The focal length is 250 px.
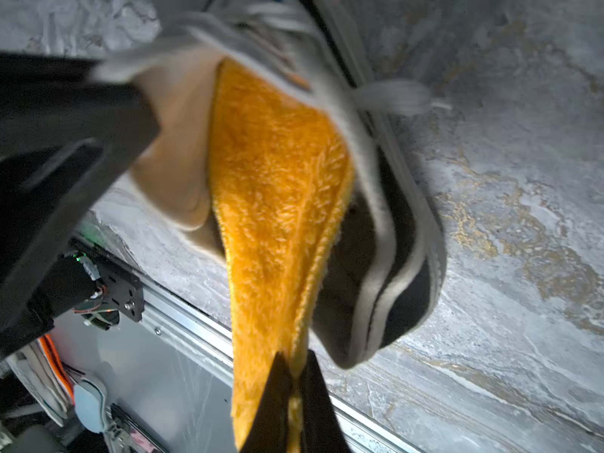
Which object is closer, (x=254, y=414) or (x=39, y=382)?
(x=254, y=414)

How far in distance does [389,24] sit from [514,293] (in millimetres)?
163

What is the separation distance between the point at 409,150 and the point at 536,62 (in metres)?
0.063

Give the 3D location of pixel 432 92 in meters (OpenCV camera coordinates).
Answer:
(0.070, -0.067, 0.136)

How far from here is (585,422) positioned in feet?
0.560

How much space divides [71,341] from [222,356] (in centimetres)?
42.5

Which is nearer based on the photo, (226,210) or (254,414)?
(254,414)

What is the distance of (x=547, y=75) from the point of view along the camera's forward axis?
0.119 meters

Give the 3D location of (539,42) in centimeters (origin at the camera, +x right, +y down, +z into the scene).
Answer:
(10.8, -7.8, 11.6)

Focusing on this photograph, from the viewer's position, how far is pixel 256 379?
0.096 metres

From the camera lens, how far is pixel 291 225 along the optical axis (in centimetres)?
10.0

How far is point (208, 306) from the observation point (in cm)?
29.0

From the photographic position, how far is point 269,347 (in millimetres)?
93

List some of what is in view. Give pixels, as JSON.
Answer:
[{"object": "shoe", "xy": [404, 250]}]

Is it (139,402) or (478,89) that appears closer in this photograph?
(478,89)

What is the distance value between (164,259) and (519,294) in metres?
0.320

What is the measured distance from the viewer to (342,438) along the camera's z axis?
6.0 centimetres

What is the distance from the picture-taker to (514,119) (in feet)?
0.422
